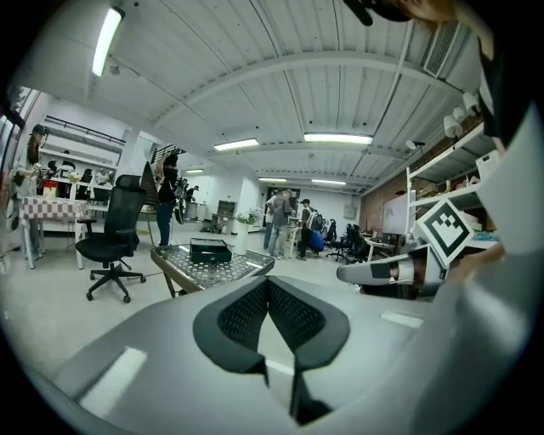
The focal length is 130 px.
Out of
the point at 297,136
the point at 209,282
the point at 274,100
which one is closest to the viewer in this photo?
the point at 209,282

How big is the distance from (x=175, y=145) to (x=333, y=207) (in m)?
6.001

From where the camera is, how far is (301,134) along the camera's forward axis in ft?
8.467

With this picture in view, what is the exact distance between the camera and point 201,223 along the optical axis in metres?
4.519

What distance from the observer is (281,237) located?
9.936ft

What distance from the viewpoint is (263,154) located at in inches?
151.58

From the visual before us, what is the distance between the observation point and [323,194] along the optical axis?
195.91 inches

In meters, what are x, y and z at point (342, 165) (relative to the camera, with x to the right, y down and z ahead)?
(2.337, -1.574, 3.570)

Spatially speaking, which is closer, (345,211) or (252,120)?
(252,120)

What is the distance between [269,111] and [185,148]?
300.0 centimetres

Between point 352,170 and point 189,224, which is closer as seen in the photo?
point 352,170

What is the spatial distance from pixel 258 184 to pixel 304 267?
4.191 meters

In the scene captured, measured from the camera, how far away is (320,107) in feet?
5.559

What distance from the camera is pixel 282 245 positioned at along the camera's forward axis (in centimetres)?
302.7

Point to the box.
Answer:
(210, 250)

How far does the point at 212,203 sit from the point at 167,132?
121.44 inches

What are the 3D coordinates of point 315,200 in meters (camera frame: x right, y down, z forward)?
(1.944, -0.609, 5.021)

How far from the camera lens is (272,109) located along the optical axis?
1.953m
